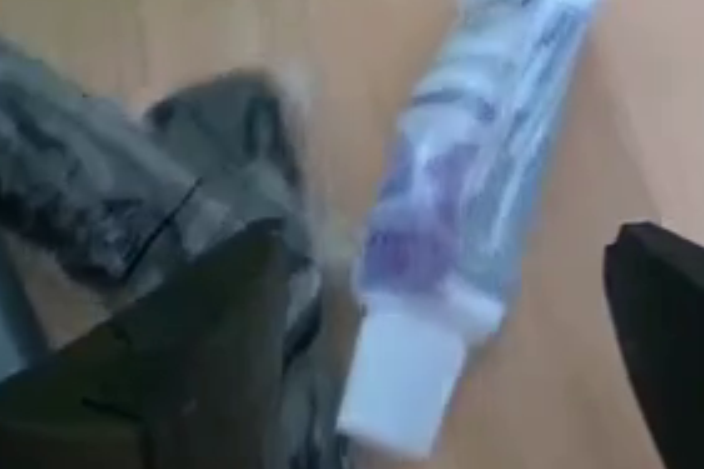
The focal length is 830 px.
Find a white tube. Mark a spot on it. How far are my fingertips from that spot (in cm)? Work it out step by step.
Where the fingertips would meet: at (447, 255), depth ≈ 10.9 cm
White tube: at (475, 180), depth ≈ 13.4 cm
Ahead = object depth - fingertip depth = 13.4 - 10.9 = 2.5 cm
Right of the fingertips ≈ 0.7 cm
Down from the fingertips ≈ -0.8 cm
Total distance = √(ahead² + right² + down²) = √(2.5² + 0.7² + (-0.8)²) = 2.7 cm
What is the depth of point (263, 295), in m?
0.091
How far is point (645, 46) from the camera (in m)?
0.166
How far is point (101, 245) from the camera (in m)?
0.150
